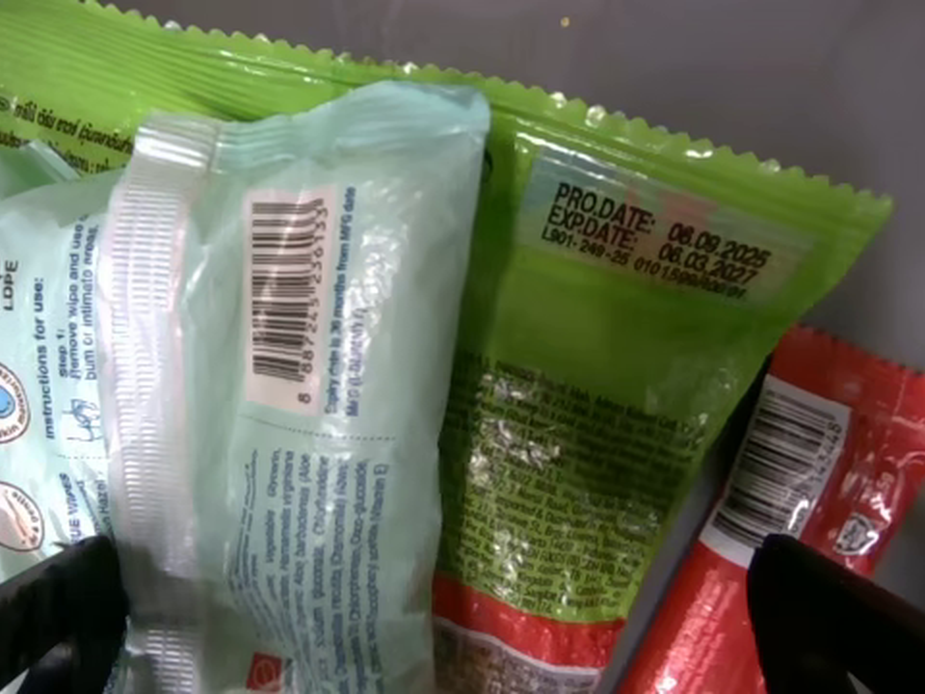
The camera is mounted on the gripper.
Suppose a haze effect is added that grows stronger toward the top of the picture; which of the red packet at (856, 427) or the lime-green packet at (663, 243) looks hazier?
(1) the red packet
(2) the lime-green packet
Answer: 2
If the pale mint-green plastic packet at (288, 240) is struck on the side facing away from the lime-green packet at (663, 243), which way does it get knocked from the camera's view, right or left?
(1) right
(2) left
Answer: 1
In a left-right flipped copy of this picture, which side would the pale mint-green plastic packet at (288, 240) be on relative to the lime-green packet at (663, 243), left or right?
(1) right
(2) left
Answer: 1
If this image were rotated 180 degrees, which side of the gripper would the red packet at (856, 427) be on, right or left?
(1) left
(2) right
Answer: 1
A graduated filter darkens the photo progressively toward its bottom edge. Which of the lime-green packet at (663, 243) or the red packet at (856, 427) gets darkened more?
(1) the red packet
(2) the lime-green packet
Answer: 1
